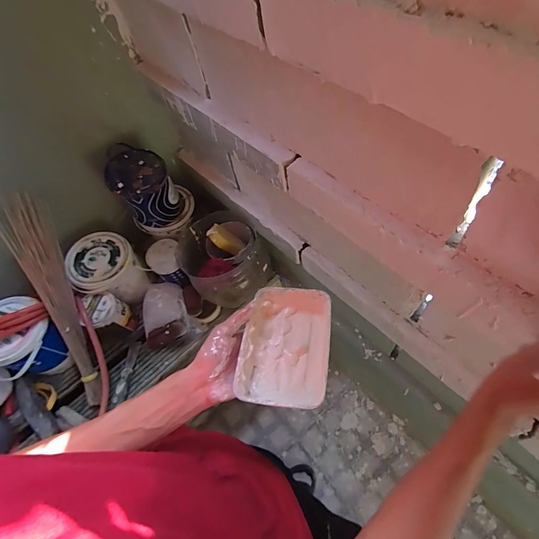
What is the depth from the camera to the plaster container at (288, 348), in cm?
45.4
